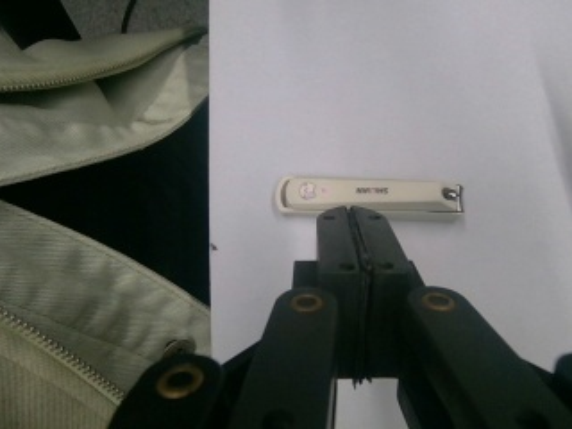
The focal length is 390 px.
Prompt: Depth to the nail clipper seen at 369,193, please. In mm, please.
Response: 151

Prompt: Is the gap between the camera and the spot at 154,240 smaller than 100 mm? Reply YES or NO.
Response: NO

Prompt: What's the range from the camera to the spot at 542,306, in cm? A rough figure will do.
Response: 14

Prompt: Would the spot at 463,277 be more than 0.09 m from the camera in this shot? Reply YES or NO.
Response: YES

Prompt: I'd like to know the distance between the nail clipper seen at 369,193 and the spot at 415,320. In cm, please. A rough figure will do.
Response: 9

